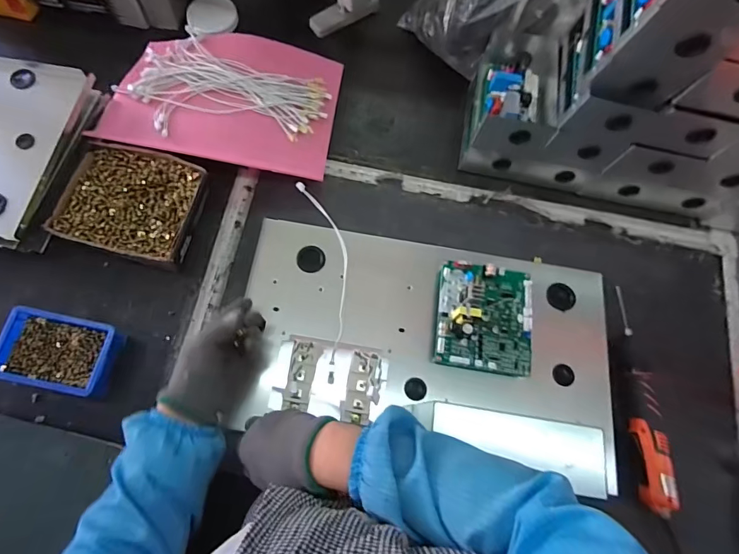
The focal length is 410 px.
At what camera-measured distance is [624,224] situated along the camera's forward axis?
0.773 m

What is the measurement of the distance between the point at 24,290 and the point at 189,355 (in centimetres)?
39.5

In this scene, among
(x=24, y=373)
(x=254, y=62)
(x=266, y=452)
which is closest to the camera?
(x=266, y=452)

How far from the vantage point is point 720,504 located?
687 mm

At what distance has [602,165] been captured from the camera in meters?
0.696

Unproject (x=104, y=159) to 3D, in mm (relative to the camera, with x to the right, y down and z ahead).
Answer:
(-437, -192, 644)

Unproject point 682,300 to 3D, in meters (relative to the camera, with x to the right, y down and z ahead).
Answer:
(0.541, 0.041, 0.776)

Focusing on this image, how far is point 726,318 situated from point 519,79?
528 mm

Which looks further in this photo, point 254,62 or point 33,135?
point 254,62

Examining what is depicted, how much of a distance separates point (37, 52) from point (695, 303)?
52.28 inches

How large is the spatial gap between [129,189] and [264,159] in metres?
0.224

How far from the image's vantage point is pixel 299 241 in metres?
0.615

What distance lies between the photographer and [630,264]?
0.762 m

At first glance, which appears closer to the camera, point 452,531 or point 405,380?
point 452,531

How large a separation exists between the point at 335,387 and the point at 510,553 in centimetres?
28.7

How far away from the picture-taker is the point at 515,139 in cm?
67.1

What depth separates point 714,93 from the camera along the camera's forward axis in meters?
0.557

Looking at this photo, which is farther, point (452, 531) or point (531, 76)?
point (531, 76)

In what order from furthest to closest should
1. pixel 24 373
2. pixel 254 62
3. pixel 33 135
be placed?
pixel 254 62
pixel 33 135
pixel 24 373

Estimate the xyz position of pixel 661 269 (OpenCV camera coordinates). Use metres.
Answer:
(0.504, -0.013, 0.771)

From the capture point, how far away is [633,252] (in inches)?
30.22

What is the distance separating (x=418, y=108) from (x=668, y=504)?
729 mm

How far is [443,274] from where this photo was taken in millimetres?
609
